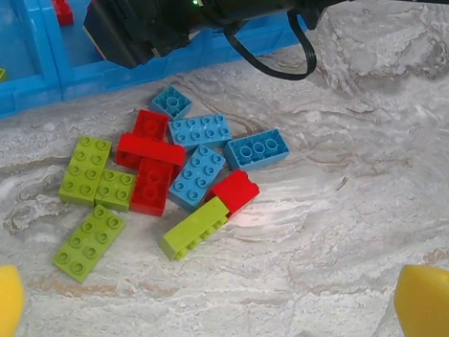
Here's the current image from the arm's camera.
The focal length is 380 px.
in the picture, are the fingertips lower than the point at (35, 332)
No.
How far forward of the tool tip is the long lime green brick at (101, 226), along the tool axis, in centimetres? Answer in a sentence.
Along where the gripper points, the separation between its tips and the long lime green brick at (101, 226) is 20.2 cm.
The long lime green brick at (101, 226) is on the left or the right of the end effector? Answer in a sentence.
Compared with the jaws, the long lime green brick at (101, 226) is off to the left.
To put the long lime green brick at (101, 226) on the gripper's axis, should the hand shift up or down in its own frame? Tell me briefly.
You'd move down.
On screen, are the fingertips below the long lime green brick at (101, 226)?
Yes.
